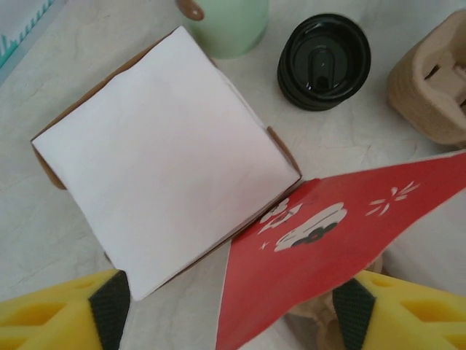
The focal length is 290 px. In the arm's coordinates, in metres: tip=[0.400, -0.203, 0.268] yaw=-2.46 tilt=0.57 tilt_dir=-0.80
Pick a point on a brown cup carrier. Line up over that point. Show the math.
Brown cup carrier: at (434, 63)
Where the gripper would land: (241, 233)
Offset right in the image ≈ 0.195 m
Offset up in the image ≈ 0.165 m
Image right, in the arm's axes = (cos(yaw), sin(yaw)) = (cos(-2.46), sin(-2.46)) = (-0.777, -0.630)
Image up, in the arm's axes = (-sin(yaw), cos(yaw)) = (0.630, -0.777)
Move = offset right * image right + offset up * image up = 0.195 * (-0.777, -0.630) + 0.165 * (0.630, -0.777) = (-0.048, -0.251) m
Target = tip + move = (0.400, -0.203) + (-0.048, -0.251) = (0.352, -0.454) m
Length of the move = sqrt((-0.048)^2 + (-0.251)^2) = 0.256 m
Lined up already (within 0.02 m)? 0.256 >= 0.02, so no
